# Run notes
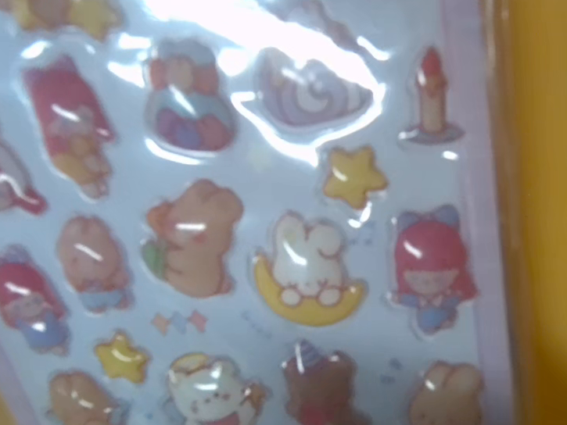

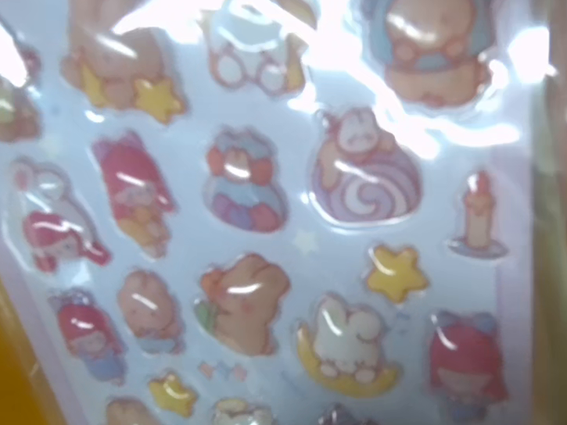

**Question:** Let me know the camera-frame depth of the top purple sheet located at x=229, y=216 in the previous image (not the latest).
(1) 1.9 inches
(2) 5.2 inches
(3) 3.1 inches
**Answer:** (3) 3.1 inches

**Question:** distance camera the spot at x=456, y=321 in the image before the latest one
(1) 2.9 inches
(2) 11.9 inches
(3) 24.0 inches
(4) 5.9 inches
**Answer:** (1) 2.9 inches

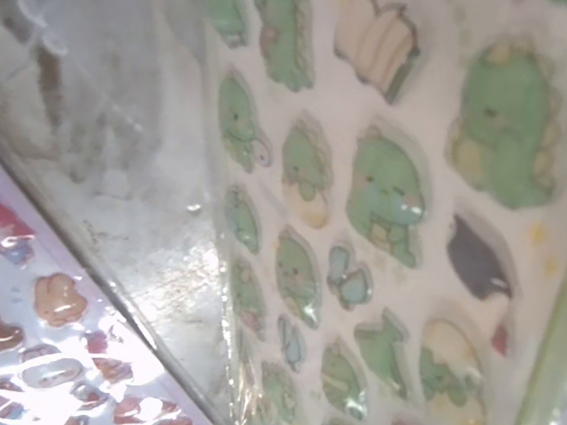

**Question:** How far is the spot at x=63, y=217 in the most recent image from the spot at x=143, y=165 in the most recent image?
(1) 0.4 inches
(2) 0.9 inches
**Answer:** (2) 0.9 inches

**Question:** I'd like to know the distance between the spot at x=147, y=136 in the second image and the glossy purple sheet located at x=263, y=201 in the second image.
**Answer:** 0.8 inches

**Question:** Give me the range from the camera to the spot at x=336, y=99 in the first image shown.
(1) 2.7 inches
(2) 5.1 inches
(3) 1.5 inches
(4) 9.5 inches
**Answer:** (1) 2.7 inches

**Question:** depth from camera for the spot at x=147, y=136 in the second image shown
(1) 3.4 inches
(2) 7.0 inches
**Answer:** (1) 3.4 inches

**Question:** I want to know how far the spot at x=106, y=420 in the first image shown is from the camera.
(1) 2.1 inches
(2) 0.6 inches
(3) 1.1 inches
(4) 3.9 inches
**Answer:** (4) 3.9 inches

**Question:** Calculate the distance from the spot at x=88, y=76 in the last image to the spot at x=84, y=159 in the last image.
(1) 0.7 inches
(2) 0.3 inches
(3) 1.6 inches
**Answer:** (1) 0.7 inches

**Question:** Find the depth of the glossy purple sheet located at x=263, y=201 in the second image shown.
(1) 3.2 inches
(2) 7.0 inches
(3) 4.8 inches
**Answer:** (1) 3.2 inches

